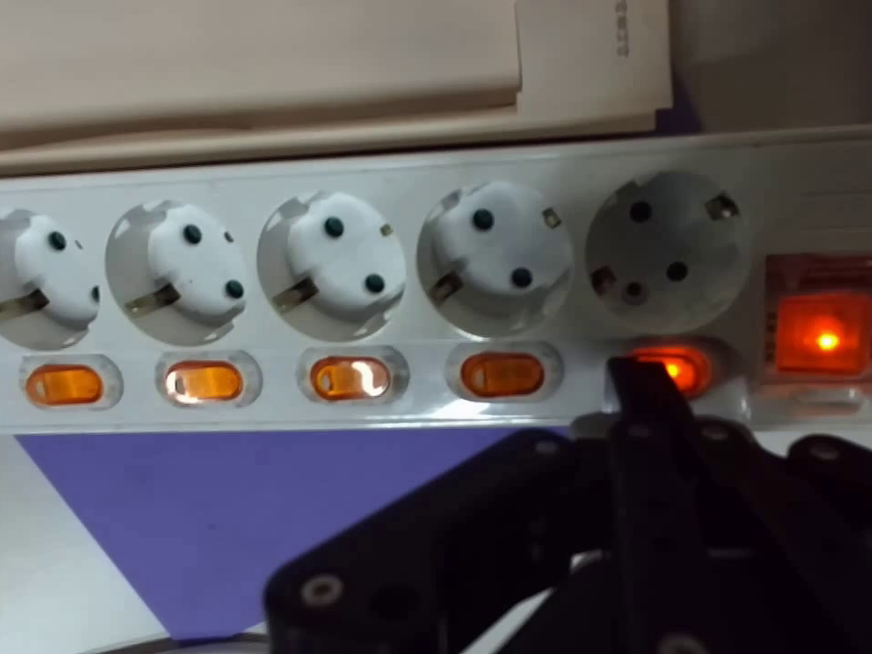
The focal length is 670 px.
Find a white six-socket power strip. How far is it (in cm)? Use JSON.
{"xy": [127, 273], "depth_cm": 18.8}
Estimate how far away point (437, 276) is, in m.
0.183
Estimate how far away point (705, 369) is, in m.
0.176
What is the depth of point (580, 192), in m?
0.166
